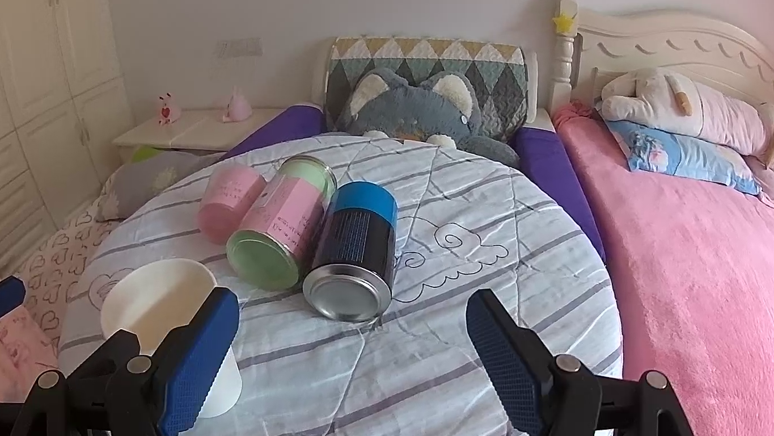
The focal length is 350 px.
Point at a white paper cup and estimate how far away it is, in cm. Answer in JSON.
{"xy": [160, 296], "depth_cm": 19.7}
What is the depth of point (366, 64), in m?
1.097
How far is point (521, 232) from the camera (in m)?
0.333
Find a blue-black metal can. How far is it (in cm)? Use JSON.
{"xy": [352, 273], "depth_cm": 23.3}
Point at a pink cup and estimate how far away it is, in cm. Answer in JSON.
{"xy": [236, 185], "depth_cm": 34.6}
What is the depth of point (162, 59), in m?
1.573
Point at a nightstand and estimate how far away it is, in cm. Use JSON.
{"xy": [198, 129], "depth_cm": 140.6}
